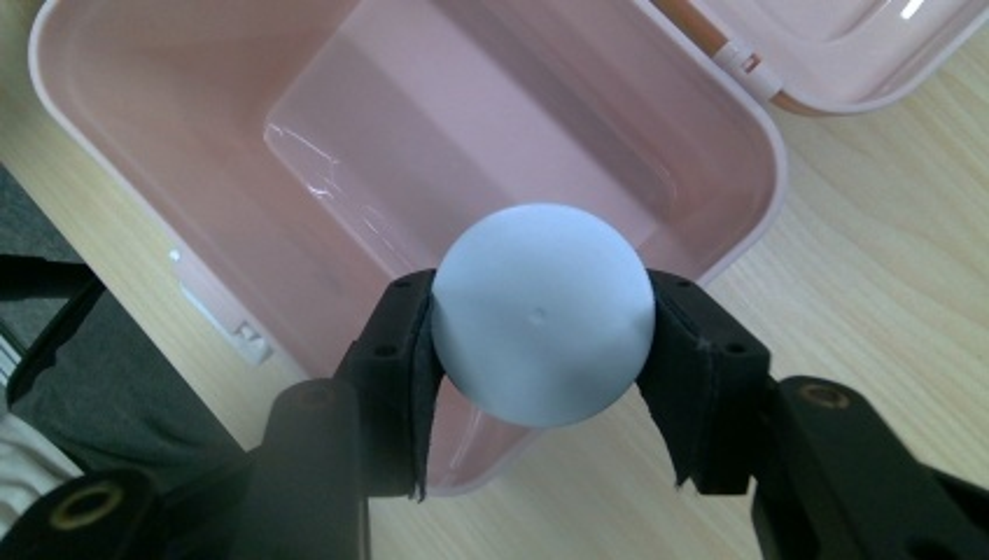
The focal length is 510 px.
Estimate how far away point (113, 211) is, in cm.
32.0
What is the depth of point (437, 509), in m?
0.306
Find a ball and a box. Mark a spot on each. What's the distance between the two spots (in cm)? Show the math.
Ball: at (537, 316), depth ≈ 8.9 cm
Box: at (143, 96), depth ≈ 21.2 cm
Difference across the image ≈ 17.6 cm
Depth difference = 21.2 − 8.9 = 12.3 cm
Distance = √(difference across the image² + depth difference²) = √(17.6² + 12.3²) = 21.5 cm
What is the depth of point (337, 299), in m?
0.231
